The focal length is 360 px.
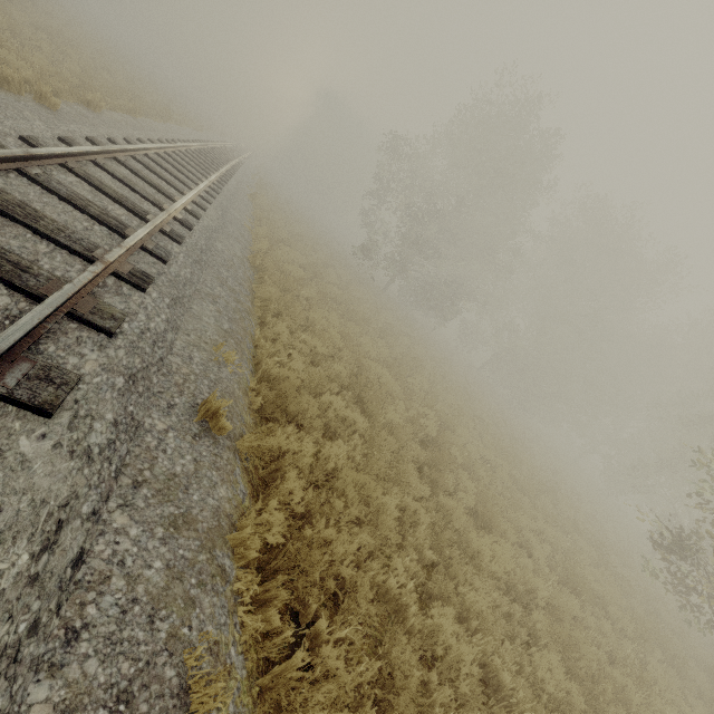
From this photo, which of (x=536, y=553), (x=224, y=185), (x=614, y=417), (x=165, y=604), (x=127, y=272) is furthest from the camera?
(x=614, y=417)

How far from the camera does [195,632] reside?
2270mm

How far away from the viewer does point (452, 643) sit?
3918mm

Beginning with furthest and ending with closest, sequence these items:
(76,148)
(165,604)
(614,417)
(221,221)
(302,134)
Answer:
(302,134)
(614,417)
(221,221)
(76,148)
(165,604)

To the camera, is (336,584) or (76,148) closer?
(336,584)

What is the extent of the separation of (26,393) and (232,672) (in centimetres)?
235

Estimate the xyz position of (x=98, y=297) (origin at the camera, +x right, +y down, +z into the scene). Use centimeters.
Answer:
(-278, -64, 384)

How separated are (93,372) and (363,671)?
349 cm

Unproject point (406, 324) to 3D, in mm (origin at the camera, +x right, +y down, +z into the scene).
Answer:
(3681, -2440, 26469)

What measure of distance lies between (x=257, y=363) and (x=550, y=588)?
7.42 meters

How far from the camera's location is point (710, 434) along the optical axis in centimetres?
2025

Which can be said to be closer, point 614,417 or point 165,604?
point 165,604

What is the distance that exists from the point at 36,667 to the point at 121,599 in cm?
44

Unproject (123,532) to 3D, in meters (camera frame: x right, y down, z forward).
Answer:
(-1.57, 1.18, 2.40)

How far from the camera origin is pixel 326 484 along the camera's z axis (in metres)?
5.33

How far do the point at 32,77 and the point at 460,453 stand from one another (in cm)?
1398

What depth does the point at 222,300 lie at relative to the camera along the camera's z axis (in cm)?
641

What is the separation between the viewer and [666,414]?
2428cm

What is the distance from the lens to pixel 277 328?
25.2 feet

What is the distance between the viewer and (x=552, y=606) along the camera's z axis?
23.6 feet

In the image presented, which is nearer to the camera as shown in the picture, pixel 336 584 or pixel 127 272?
pixel 336 584

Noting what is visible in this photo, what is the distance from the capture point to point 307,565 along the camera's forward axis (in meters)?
3.33
